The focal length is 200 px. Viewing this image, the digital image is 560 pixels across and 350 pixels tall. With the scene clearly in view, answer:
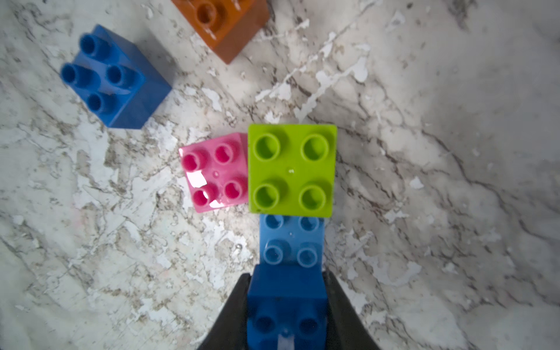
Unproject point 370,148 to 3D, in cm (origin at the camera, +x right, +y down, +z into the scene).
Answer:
(4.7, -1.3, 10.3)

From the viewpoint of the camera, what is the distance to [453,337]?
115 mm

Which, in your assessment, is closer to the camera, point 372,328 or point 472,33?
point 472,33

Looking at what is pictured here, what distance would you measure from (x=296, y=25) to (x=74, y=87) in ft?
0.363

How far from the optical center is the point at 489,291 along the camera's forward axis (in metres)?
0.109

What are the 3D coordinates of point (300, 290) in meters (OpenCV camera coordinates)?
(0.007, 0.039, 0.070)

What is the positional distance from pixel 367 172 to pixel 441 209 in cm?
4.3

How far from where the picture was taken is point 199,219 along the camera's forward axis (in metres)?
0.120

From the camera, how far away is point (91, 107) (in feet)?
0.297

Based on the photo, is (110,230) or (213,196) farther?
(110,230)

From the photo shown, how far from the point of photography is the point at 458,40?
0.092 m

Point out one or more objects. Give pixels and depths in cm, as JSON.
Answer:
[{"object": "pink square brick", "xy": [216, 172], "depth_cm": 9.3}, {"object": "dark blue square studded brick", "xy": [286, 305], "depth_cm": 6.8}, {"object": "lime green square brick", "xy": [292, 169], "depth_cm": 6.7}, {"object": "longer light blue studded brick", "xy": [290, 242], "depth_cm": 8.3}, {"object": "orange square brick", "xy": [223, 24], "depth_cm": 8.3}]

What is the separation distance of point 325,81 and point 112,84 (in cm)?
9.9

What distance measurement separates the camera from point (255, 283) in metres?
0.073

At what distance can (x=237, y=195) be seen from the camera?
0.092 metres

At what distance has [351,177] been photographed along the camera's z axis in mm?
107

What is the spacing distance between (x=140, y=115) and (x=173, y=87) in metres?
0.022
